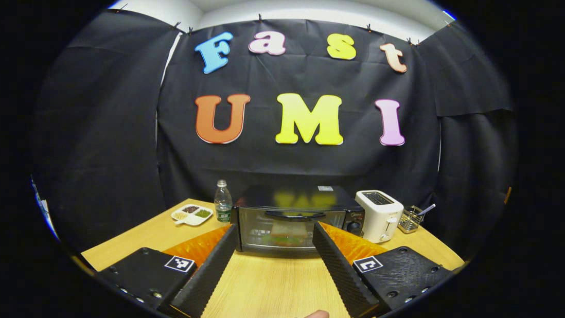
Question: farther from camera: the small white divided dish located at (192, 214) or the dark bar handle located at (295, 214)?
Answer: the small white divided dish

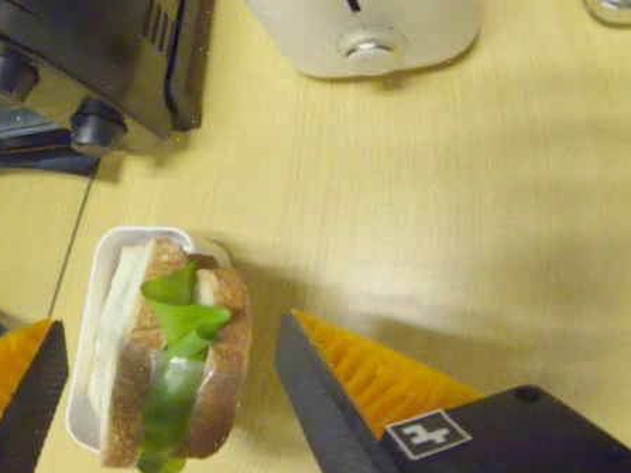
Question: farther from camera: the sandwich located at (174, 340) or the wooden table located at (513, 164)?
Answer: the wooden table

